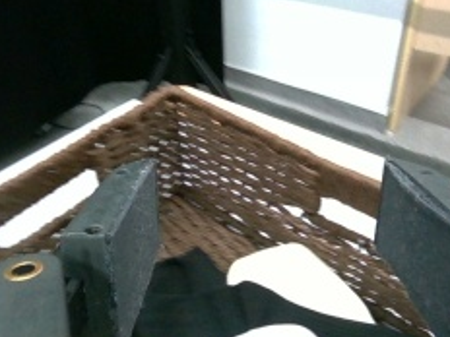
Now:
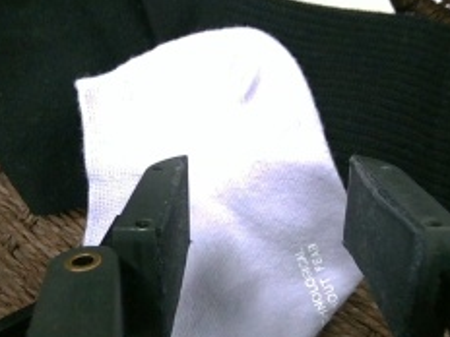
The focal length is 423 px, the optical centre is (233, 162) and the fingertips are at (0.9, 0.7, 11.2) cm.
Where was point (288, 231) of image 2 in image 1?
out of view
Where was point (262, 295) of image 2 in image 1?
out of view
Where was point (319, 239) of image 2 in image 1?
out of view
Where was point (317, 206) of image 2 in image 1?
out of view
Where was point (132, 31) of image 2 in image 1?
[238, 321]
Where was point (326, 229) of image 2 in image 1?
out of view
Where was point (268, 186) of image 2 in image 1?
out of view
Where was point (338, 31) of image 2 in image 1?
[343, 331]
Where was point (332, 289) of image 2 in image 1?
out of view
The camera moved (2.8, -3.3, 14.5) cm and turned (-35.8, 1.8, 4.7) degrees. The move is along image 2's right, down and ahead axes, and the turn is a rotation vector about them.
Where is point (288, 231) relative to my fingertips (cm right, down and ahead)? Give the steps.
Same point in image 1: out of view, so can't triangulate
Estimated depth ≈ 12.0 cm
Right of the camera = (x - centre x) × depth / focal length = (288 - 233) × 12.0 / 423 = 1.6 cm
Down from the camera = (y - centre y) × depth / focal length = (231 - 162) × 12.0 / 423 = 2.0 cm
Offset = (right, down, depth) - fingertips = (1.6, 2.0, 12.0) - (0.9, 0.7, 11.2) = (0.7, 1.3, 0.8) cm
If I closed now, would that point be between the fingertips? maybe
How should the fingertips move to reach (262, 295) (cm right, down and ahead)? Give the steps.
Same point in image 1: out of view, so can't triangulate
Estimated depth ≈ 12.2 cm
Right of the camera = (x - centre x) × depth / focal length = (262 - 233) × 12.2 / 423 = 0.8 cm
Down from the camera = (y - centre y) × depth / focal length = (295 - 162) × 12.2 / 423 = 3.8 cm
Offset = (right, down, depth) - fingertips = (0.8, 3.8, 12.2) - (0.9, 0.7, 11.2) = (-0.1, 3.1, 1.0) cm
If I closed now, would that point be between the fingertips? no
